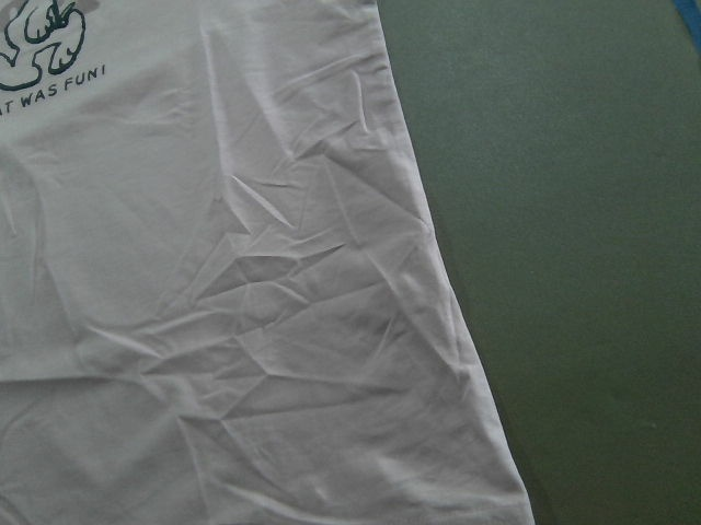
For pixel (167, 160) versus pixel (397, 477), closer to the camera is pixel (397, 477).
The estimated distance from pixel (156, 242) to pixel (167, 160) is 5.4 centimetres.
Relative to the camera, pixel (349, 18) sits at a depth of 31.4 centimetres.
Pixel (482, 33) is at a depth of 29.0 centimetres.
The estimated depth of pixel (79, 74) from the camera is 35.1 centimetres.
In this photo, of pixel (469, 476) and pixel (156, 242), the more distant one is pixel (156, 242).
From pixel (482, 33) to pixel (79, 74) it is 27.1 centimetres.
